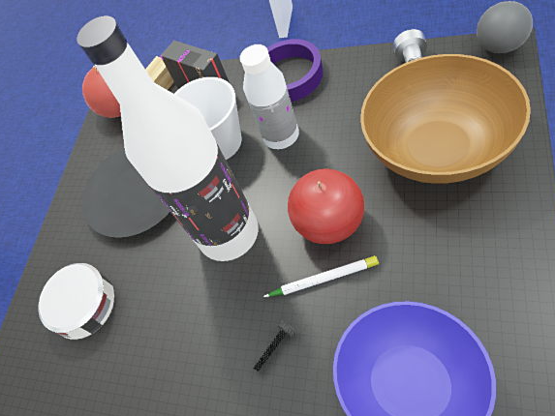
From where the picture was taken, the ball located at 505,27 is about 58 cm away.
From the bottle located at 172,148 to the ball located at 505,27 it is 41 cm.
For the bottle located at 172,148 versus the box located at 191,64, the deeper object is the box.
Along the camera's viewing axis, the spot at 402,200 is 55 cm out.
The bowl located at 415,379 lies at roughly 46 cm from the camera.
The distance separating the bowl located at 415,379 and the spot at 190,207 is roughly 26 cm.
The depth of the spot at 500,44 is 59 cm.
